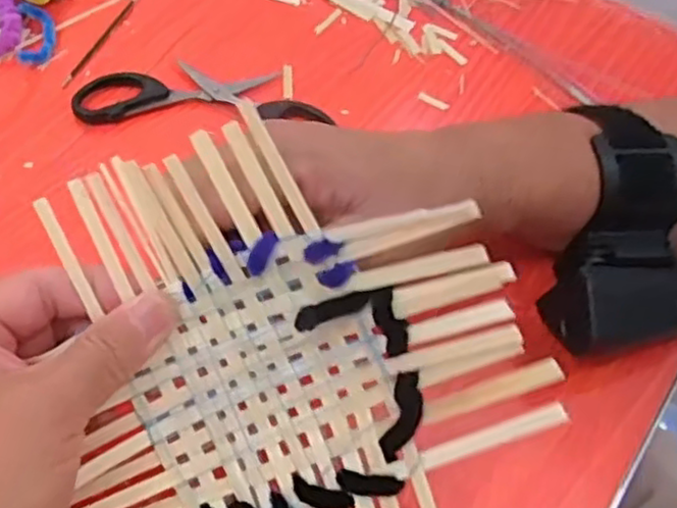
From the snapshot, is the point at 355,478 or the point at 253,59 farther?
the point at 253,59

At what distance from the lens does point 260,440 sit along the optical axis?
25.1 cm

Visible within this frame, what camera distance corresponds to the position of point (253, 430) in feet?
0.822

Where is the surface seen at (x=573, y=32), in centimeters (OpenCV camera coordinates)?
(13.9, -13.5, 44.7)

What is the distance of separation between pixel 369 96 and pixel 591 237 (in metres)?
0.148

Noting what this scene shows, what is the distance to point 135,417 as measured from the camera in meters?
0.242

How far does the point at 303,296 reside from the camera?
0.243m

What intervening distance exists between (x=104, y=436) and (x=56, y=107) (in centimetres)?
20.9

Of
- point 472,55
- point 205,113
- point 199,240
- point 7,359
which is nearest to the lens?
point 7,359

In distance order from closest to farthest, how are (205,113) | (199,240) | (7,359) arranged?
(7,359) → (199,240) → (205,113)

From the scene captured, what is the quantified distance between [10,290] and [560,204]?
0.694 feet

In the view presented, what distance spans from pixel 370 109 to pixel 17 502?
0.279m

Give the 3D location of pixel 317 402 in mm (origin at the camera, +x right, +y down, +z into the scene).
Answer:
(-8, 50, 250)

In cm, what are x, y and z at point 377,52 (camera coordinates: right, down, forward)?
(2.2, -12.0, 42.3)

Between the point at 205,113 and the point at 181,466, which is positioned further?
the point at 205,113

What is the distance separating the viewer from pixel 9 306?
220 millimetres

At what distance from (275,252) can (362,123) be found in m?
0.176

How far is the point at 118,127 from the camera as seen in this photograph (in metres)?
0.365

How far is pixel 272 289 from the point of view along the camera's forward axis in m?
0.243

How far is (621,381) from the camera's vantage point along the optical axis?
1.081 feet

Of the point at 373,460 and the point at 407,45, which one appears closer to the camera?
the point at 373,460

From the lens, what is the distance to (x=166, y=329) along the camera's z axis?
23.7cm

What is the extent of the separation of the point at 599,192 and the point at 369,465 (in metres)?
0.144
